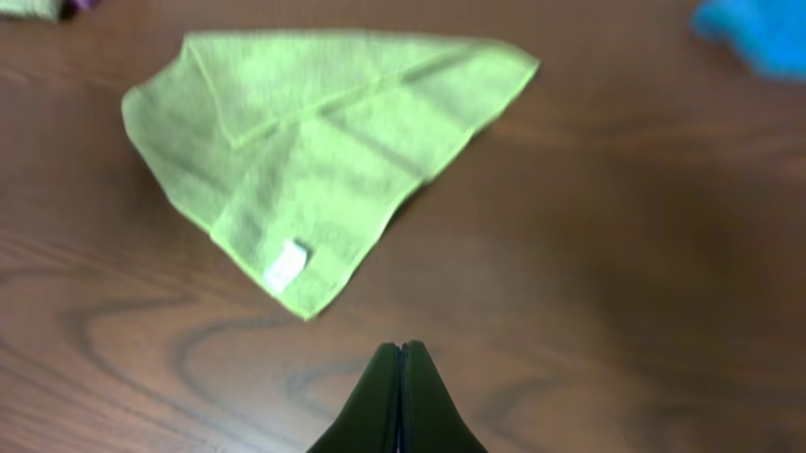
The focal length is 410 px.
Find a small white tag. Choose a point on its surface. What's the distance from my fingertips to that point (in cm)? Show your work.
Where the fingertips would meet: pixel (398, 374), depth ≈ 9.5 cm
Small white tag: pixel (286, 268), depth ≈ 31.8 cm
Ahead = object depth - fingertip depth = 31.8 - 9.5 = 22.3 cm
Right of the fingertips ≈ -8.8 cm
Down from the fingertips ≈ -0.1 cm
Total distance = sqrt(ahead^2 + right^2 + down^2) = sqrt(22.3^2 + (-8.8)^2 + (-0.1)^2) = 24.0 cm
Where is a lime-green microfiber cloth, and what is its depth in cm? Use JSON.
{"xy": [295, 126], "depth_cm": 36.8}
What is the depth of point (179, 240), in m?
0.34
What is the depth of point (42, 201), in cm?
37.8
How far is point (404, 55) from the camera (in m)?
0.38
